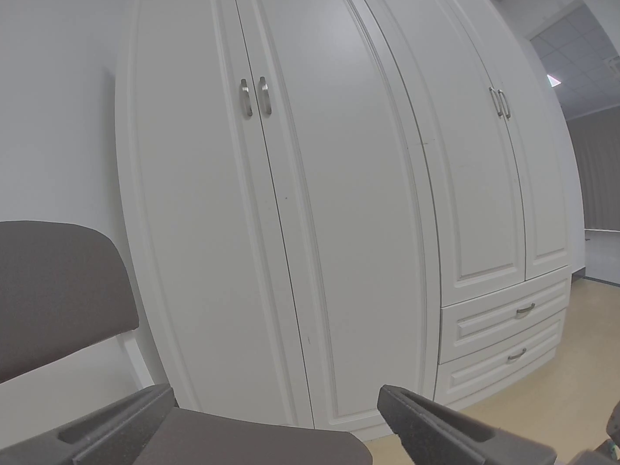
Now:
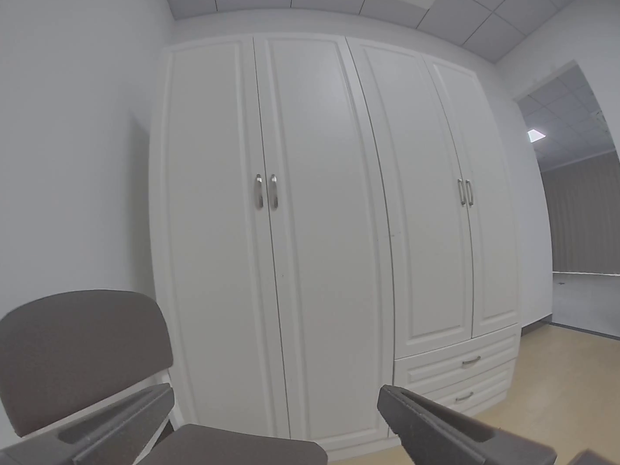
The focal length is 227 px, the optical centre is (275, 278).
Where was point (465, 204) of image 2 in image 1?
[502, 115]
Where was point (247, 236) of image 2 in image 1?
[236, 154]
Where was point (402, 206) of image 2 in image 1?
[430, 110]
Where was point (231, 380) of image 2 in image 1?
[232, 346]
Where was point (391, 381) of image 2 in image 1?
[438, 336]
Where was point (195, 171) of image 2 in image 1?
[167, 93]
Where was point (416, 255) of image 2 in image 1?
[457, 171]
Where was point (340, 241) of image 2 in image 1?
[359, 151]
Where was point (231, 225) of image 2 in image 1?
[215, 143]
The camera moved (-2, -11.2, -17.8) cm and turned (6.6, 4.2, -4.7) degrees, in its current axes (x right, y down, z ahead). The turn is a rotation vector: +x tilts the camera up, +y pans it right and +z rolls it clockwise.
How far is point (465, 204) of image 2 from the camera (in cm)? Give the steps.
Same point in image 1: (502, 115)
Lens distortion: too large to triangulate
Depth by eye ≈ 72.0 cm
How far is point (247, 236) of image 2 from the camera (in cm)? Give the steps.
Same point in image 1: (236, 154)
Lens distortion: too large to triangulate
Depth by eye ≈ 68.9 cm
